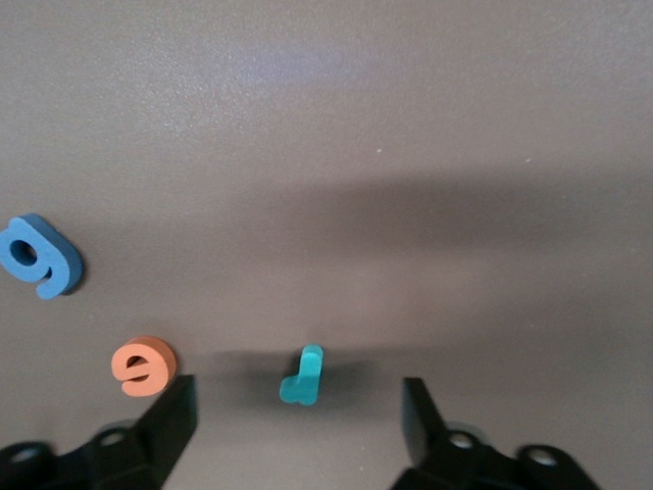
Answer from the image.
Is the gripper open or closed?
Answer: It's open.
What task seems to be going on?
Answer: The robot seems to be getting ready to pick up a small foam-like letter from the surface.
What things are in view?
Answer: A blue looped letter, an orange letter e, a small teal letter-like piece and two black gripper fingers are on or above a plain grey-brown surface.
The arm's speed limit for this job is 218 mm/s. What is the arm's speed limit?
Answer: 218 mm/s
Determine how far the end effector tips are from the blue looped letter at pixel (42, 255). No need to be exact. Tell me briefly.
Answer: It measures 12 cm.
